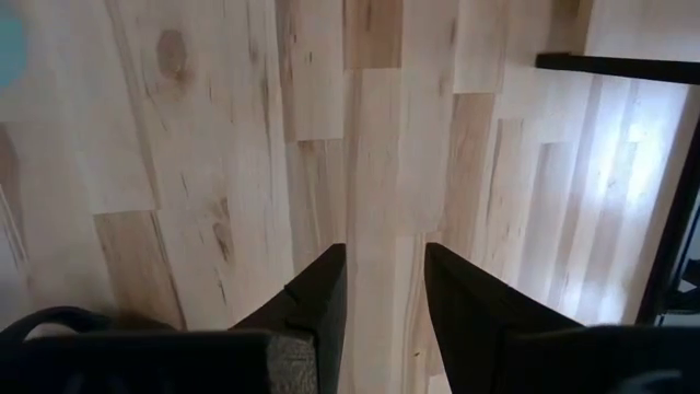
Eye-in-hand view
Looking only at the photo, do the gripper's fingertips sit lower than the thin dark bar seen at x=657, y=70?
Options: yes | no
yes
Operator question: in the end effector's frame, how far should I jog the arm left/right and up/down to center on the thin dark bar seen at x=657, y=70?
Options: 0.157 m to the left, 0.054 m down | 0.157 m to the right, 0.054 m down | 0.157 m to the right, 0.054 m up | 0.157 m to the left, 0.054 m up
0.157 m to the right, 0.054 m up
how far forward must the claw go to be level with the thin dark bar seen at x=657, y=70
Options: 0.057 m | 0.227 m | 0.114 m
0.114 m
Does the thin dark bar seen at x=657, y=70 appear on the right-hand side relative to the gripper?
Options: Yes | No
Yes
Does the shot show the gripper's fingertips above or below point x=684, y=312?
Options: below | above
above
